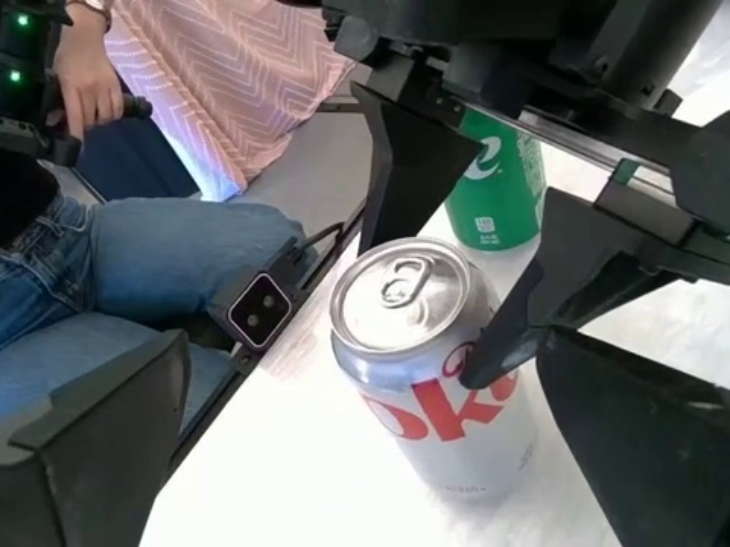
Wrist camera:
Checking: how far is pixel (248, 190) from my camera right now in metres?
Approximately 1.982 m.

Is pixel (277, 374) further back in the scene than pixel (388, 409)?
Yep.

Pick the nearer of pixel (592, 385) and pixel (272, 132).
Pixel (592, 385).

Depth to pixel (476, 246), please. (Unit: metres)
Approximately 0.346 m.

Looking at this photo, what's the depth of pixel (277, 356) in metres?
Approximately 0.358 m.

